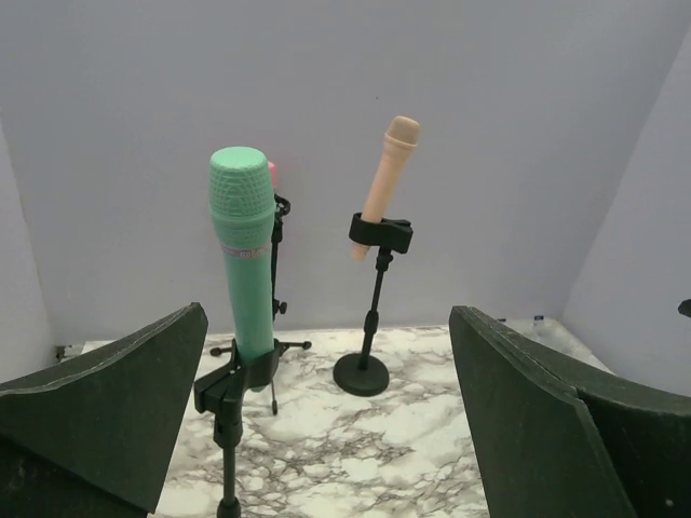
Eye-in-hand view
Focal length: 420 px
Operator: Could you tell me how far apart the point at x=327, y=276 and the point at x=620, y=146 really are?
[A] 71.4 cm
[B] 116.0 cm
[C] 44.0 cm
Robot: A
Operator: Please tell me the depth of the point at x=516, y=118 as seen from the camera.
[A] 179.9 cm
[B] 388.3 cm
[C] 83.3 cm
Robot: C
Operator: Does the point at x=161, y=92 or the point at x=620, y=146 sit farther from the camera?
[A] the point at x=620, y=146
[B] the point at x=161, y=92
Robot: A
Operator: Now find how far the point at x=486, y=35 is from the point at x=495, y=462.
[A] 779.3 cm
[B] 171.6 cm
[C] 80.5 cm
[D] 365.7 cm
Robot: C
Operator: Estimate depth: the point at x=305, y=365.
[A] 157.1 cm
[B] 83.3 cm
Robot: B
